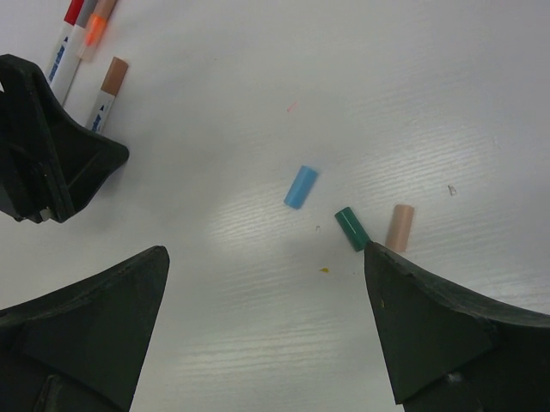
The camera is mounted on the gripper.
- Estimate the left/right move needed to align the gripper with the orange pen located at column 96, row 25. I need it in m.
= left: 0.149
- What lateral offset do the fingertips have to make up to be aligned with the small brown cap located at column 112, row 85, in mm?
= left: 133
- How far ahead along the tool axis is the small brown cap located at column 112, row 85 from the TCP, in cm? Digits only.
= 18.2
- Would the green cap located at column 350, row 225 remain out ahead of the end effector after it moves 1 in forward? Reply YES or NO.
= YES
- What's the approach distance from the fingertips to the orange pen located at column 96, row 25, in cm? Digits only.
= 22.6
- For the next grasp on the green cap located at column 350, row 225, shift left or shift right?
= right
